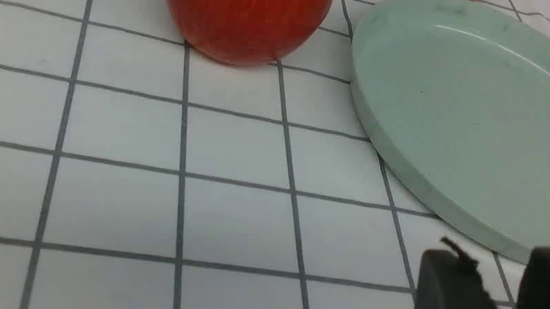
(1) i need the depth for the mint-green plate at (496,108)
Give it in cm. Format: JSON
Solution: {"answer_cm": 35.2}
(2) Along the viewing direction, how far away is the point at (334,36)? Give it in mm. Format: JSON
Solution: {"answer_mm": 341}
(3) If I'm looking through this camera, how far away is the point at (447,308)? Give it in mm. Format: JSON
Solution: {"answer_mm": 95}
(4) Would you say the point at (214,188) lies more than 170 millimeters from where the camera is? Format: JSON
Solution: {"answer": true}
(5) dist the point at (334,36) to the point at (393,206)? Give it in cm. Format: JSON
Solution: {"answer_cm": 11.1}
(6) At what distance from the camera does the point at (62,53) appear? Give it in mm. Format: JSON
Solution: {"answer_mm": 260}
